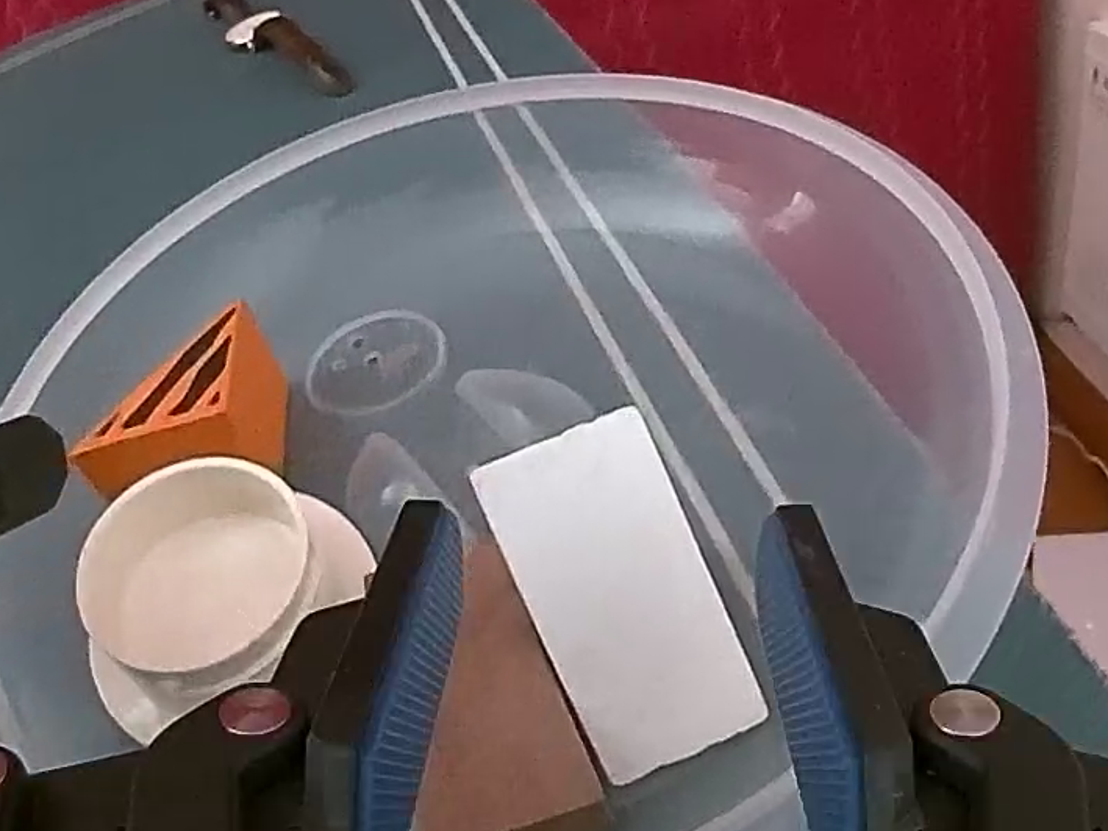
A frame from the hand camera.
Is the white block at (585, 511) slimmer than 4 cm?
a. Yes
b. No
a

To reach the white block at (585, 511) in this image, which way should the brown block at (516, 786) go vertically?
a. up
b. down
a

